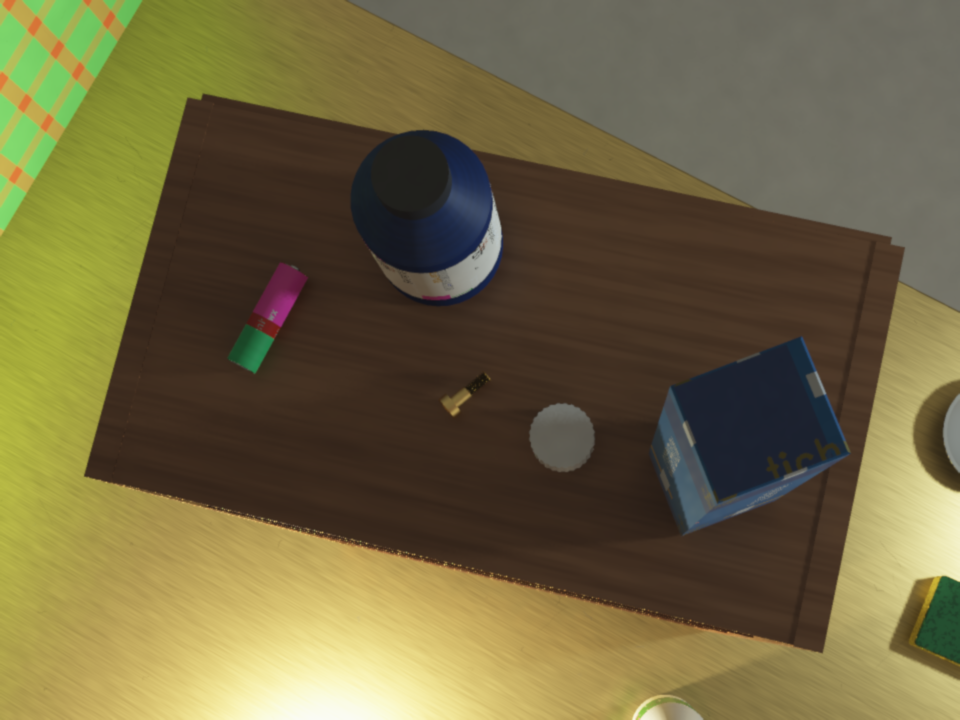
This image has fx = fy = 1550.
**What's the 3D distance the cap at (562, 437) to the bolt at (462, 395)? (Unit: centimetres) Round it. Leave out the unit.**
5

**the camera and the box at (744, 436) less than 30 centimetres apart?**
no

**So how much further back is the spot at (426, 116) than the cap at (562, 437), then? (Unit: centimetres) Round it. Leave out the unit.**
79

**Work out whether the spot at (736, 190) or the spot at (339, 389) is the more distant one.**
spot at (736, 190)

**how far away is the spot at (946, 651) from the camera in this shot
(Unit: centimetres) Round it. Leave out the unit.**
131

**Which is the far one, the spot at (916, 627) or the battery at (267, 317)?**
spot at (916, 627)

